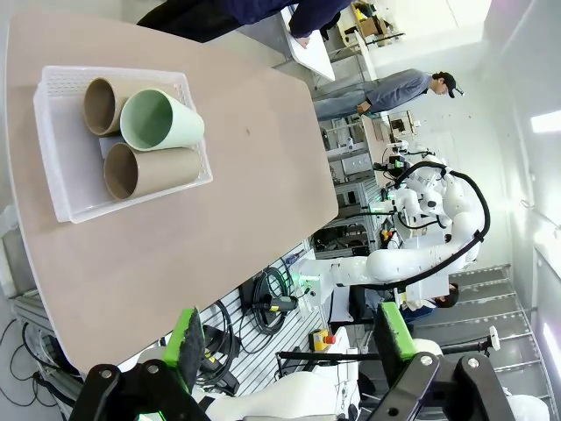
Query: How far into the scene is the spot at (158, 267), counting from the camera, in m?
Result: I'd say 0.507 metres.
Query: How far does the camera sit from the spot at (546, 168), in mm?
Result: About 2758 millimetres from the camera.
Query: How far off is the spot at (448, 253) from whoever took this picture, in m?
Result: Maybe 1.016 metres.
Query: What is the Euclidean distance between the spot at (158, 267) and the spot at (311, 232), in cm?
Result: ~61.8 centimetres
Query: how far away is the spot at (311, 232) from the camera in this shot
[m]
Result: Approximately 1.040 metres.
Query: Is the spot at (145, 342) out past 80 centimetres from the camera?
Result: No.
